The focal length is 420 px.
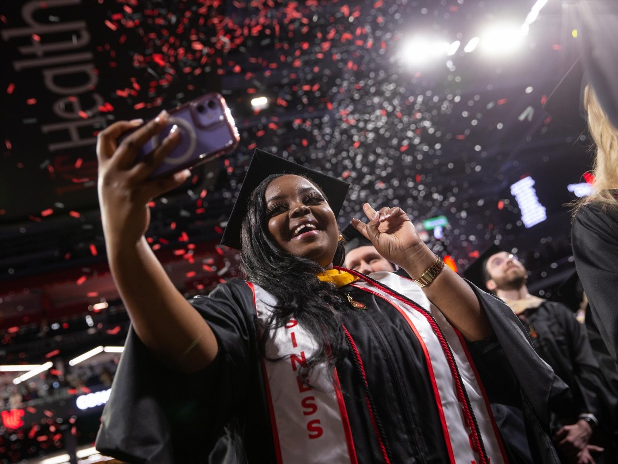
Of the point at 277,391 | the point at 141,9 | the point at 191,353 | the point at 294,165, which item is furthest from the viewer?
the point at 141,9

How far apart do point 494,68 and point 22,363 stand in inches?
641

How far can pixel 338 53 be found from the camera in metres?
6.74

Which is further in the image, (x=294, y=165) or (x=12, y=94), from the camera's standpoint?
(x=12, y=94)

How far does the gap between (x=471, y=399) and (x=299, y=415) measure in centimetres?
52

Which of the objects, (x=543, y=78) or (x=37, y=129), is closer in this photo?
(x=37, y=129)

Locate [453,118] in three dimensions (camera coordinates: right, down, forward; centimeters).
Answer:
(355, -279, 1039)

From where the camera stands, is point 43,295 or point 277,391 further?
point 43,295

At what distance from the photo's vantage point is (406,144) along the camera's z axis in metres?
10.2

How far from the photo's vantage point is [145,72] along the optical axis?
2525 millimetres

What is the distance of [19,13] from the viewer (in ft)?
7.29

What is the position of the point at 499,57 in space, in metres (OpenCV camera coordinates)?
(3.60, -3.29, 7.99)

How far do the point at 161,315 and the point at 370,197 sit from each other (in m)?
11.4

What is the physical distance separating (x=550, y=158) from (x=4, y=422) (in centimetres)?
1657

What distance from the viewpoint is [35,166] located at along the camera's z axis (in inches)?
104

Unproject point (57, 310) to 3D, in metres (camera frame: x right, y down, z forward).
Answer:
(-6.05, 1.88, 10.00)

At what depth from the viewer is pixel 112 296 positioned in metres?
11.1

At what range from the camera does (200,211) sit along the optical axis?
33.4 ft

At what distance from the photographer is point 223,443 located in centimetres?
115

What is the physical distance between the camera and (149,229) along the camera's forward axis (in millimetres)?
9427

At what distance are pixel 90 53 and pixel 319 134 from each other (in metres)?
6.49

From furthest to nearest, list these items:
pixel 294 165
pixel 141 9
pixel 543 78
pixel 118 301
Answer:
pixel 118 301 > pixel 543 78 > pixel 141 9 > pixel 294 165

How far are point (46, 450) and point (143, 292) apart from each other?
14164 millimetres
